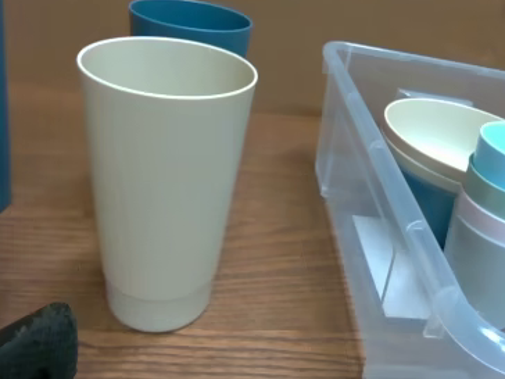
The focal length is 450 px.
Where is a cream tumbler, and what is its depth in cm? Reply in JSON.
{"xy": [143, 121], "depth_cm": 20.1}
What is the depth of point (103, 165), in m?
0.221
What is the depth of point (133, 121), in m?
0.201
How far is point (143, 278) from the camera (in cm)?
25.6
